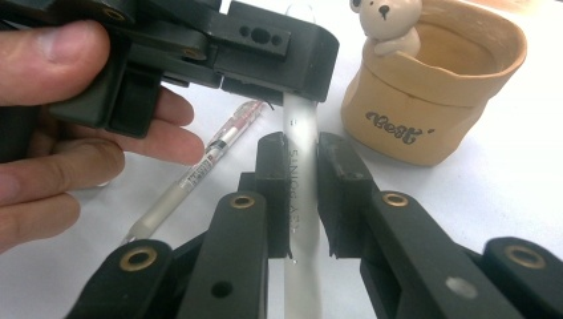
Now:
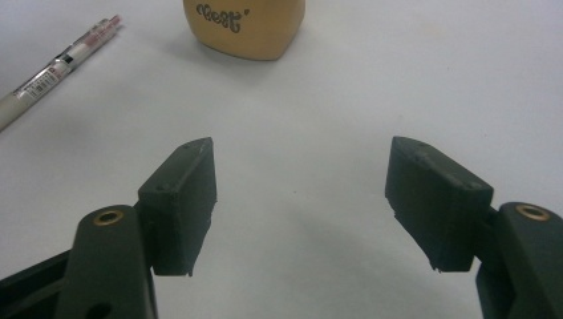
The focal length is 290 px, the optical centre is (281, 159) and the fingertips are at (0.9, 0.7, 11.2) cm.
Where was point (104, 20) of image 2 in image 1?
[251, 101]
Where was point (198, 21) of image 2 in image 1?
[361, 124]
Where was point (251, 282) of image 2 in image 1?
out of view
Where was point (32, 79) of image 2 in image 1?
[194, 168]
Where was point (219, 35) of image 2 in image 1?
[385, 140]
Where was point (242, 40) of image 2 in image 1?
[410, 149]
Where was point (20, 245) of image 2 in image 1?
out of view
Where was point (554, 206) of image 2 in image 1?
out of view
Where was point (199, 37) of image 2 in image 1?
[352, 134]
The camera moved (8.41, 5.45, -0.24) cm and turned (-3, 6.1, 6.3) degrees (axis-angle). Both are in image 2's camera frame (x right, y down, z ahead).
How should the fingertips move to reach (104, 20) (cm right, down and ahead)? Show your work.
Match in image 1: (251, 101)
Lens distortion: small
With the camera's turn undone = (251, 101) rotated by (3, -6.1, -6.3) degrees = (212, 89)
Disparity in x = 212 - 104 = 108 px
Pixels from centre = 212 - 281 = -69 px
Depth = (focal length × move right - pixels from centre × move ahead) / disparity = (290 × 8.41 - (-69) × (-0.24)) / 108 = (2438.9 - 16.56) / 108 = 2422.34 / 108 = 22.4 cm
Right of the camera = (x - centre x) × depth / focal length = (104 - 281) × 22.4 / 290 = -13.7 cm
Down from the camera = (y - centre y) × depth / focal length = (20 - 159) × 22.4 / 290 = -10.7 cm
Offset = (right, down, depth) - fingertips = (-13.7, -10.7, 22.4) - (0.9, 0.7, 11.2) = (-14.6, -11.4, 11.2) cm
Would closing now pinch that exact spot? no
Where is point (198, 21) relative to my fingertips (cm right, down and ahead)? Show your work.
Match in image 1: (361, 124)
Lens distortion: small
With the camera's turn undone = (361, 124) rotated by (3, -6.1, -6.3) degrees = (324, 103)
Disparity in x = 324 - 198 = 126 px
Pixels from centre = 324 - 281 = 43 px
Depth = (focal length × move right - pixels from centre × move ahead) / disparity = (290 × 8.41 - 43 × (-0.24)) / 126 = (2438.9 - (-10.32)) / 126 = 2449.22 / 126 = 19.4 cm
Right of the camera = (x - centre x) × depth / focal length = (198 - 281) × 19.4 / 290 = -5.6 cm
Down from the camera = (y - centre y) × depth / focal length = (21 - 159) × 19.4 / 290 = -9.2 cm
Offset = (right, down, depth) - fingertips = (-5.6, -9.2, 19.4) - (0.9, 0.7, 11.2) = (-6.5, -9.9, 8.2) cm
Would closing now pinch that exact spot? no
